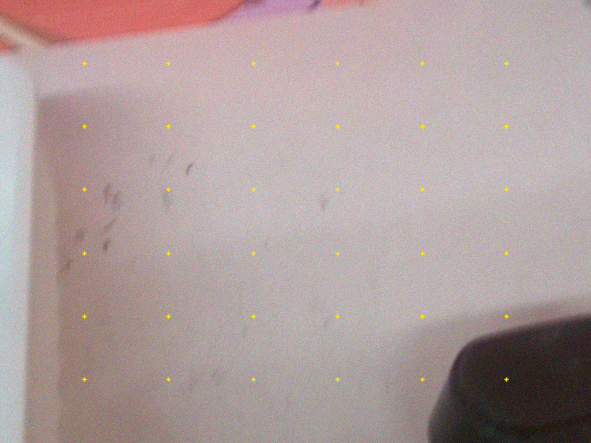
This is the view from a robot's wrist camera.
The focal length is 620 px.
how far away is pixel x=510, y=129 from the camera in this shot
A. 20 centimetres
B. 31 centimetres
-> B.
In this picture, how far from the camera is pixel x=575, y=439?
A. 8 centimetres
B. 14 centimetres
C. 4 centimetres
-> B.
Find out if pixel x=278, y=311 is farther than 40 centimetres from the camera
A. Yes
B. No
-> B.
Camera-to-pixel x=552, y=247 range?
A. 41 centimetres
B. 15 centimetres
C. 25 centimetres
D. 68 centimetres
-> C.
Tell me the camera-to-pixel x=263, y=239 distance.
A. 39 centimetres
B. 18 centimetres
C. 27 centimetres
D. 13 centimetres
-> C.
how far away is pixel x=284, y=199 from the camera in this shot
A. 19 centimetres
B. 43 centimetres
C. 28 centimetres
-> C.
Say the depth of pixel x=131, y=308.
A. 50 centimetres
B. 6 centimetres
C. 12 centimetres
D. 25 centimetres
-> D.
